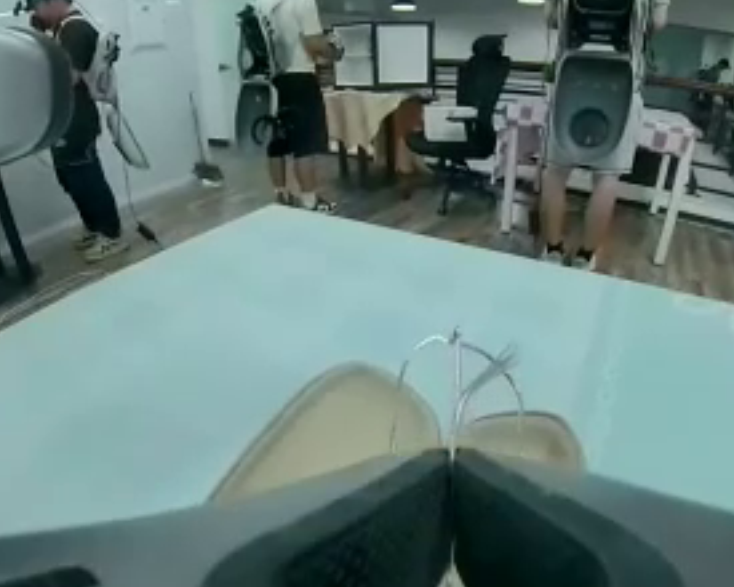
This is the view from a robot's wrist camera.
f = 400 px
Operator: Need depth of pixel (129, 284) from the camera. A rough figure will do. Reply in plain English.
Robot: Pixel (129, 284) appears at a camera distance of 44 centimeters.
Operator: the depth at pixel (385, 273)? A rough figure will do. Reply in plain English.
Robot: Relative to the camera, pixel (385, 273) sits at a depth of 42 centimeters.
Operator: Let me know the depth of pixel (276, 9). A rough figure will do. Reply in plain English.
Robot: Measured from the camera, pixel (276, 9) is 189 centimeters away.
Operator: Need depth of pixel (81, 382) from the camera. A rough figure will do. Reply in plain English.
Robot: The camera sees pixel (81, 382) at a depth of 32 centimeters.
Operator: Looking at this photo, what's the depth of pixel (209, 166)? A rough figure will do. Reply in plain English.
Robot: The distance from the camera to pixel (209, 166) is 357 centimeters.
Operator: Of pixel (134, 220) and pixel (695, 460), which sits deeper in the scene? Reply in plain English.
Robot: Looking at pixel (134, 220) and pixel (695, 460), the one further back is pixel (134, 220).
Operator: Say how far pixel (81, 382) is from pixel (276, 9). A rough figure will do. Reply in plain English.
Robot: The segment joining pixel (81, 382) and pixel (276, 9) has a length of 224 centimeters.
